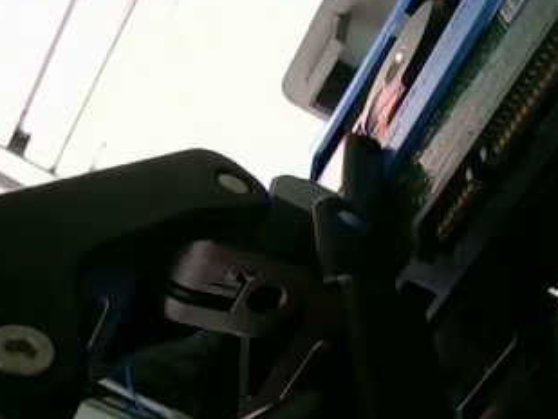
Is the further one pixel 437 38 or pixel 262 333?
pixel 437 38

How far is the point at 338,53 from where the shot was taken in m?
0.323

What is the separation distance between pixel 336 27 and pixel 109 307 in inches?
9.58

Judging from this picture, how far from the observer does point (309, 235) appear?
4.75 inches

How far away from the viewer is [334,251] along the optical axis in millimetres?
109

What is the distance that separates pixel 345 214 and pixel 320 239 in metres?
0.013

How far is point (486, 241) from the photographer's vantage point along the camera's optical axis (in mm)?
115

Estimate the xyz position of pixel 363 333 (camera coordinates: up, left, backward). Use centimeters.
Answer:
(-1.5, -1.1, -8.8)

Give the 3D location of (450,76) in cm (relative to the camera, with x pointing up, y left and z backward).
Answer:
(2.7, -3.5, -14.5)

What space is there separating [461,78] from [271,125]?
0.221 metres

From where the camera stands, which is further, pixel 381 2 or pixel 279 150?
pixel 279 150

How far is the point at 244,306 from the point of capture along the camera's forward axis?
111 mm

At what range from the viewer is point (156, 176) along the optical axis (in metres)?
0.109

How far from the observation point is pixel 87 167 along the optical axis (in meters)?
0.383

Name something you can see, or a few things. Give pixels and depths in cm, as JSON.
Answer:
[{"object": "disk", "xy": [548, 69], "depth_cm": 10.6}]

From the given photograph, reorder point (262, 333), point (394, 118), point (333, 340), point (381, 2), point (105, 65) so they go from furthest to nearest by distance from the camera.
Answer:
point (105, 65) → point (381, 2) → point (394, 118) → point (262, 333) → point (333, 340)

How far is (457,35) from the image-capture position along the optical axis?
14.9 centimetres
